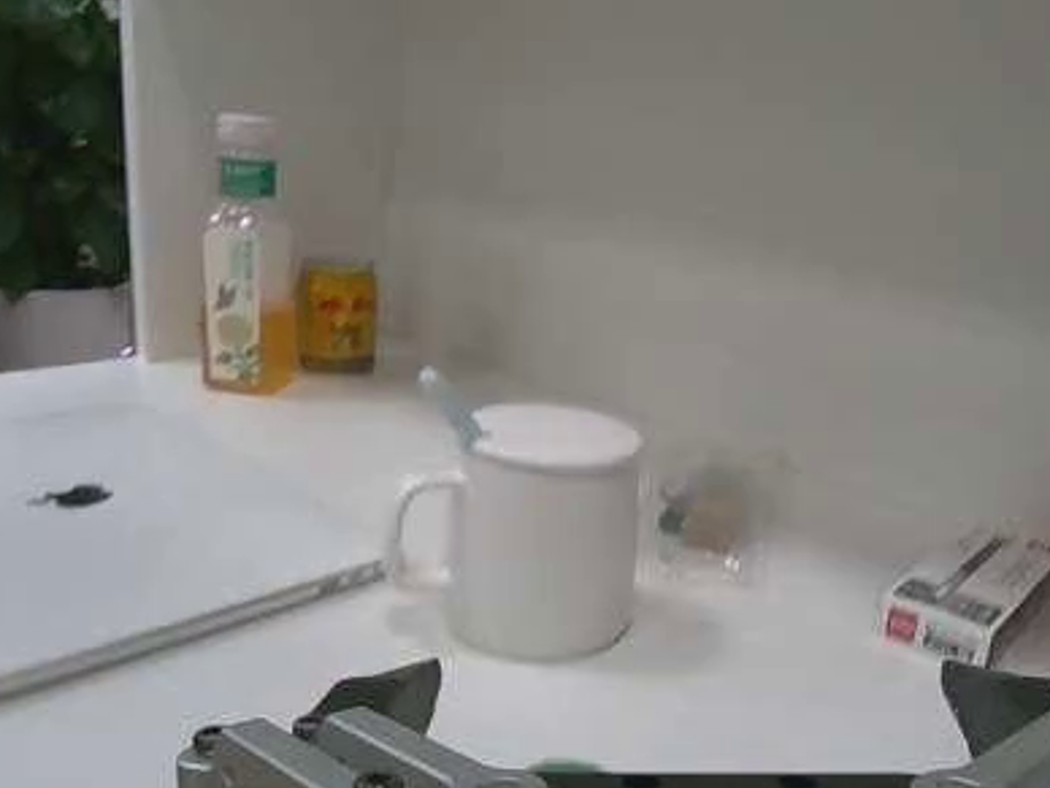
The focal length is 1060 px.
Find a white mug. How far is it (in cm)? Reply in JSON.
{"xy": [537, 580], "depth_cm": 47.0}
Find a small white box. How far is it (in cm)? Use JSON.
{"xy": [959, 605], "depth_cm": 53.1}
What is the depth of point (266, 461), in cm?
68.3
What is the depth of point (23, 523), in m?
0.535
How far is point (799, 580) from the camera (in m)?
0.592
